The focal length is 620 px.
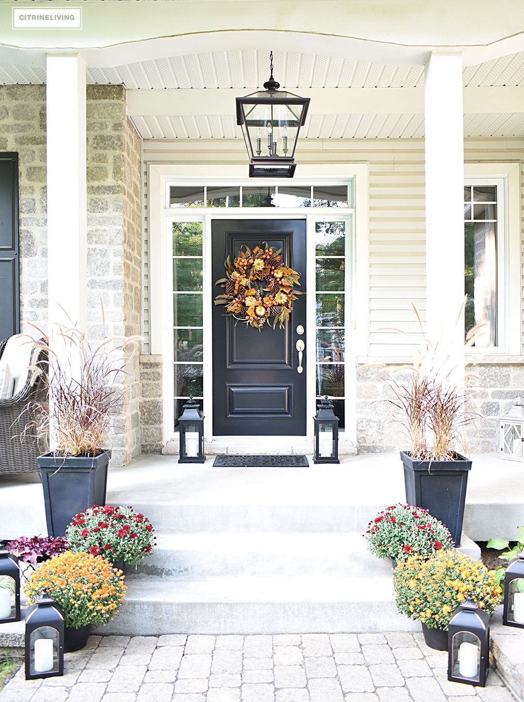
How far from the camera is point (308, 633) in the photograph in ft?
9.53

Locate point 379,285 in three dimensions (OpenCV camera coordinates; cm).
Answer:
(100, -56, 525)

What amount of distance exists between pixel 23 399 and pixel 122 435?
0.92 meters

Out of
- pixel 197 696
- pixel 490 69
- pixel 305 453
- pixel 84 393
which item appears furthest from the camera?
pixel 305 453

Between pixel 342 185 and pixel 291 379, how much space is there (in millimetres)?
1752

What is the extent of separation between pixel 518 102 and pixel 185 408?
337 centimetres

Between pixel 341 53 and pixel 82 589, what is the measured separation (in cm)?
318

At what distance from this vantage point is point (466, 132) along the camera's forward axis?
16.8 ft

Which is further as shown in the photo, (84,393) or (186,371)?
(186,371)

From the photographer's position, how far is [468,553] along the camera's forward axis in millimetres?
3096

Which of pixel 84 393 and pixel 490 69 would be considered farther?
pixel 490 69

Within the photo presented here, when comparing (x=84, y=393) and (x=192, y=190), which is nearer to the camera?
(x=84, y=393)

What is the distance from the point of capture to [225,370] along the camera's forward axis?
5.36 metres

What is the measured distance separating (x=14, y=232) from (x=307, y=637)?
11.6ft

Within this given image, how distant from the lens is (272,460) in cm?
471

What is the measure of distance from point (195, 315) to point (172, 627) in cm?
297

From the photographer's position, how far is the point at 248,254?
5332 mm

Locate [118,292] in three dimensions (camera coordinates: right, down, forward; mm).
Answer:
(-1056, -431, 4551)

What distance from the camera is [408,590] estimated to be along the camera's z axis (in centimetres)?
270

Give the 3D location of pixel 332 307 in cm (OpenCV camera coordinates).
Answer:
(62, -38, 541)

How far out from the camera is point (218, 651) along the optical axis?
108 inches

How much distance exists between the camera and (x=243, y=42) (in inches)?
139

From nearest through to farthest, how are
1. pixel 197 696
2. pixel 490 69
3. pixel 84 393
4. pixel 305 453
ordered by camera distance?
1. pixel 197 696
2. pixel 84 393
3. pixel 490 69
4. pixel 305 453
